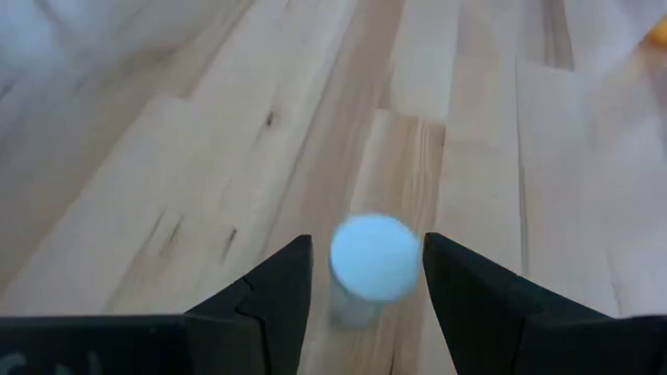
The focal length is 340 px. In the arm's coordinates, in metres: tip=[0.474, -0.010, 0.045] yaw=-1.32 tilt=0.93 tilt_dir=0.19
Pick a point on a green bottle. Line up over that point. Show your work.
Green bottle: at (372, 264)
Where the gripper would land: (368, 249)
Offset right in the picture ≈ -0.002 m
Offset up in the picture ≈ -0.012 m
Picture right, in the arm's axes = (cos(yaw), sin(yaw)) = (cos(-1.32), sin(-1.32)) = (0.248, -0.969)
Picture up, in the arm's axes = (-sin(yaw), cos(yaw)) = (0.969, 0.248)
Move = offset right × picture right + offset up × picture up = -0.002 × (0.248, -0.969) + (-0.012) × (0.969, 0.248) = (-0.012, -0.001) m
Target = tip + move = (0.474, -0.010) + (-0.012, -0.001) = (0.462, -0.011) m
Distance to move = √((-0.012)² + (-0.001)²) = 0.012 m
Lined up before the move (within 0.02 m)? 0.012 < 0.02, so yes
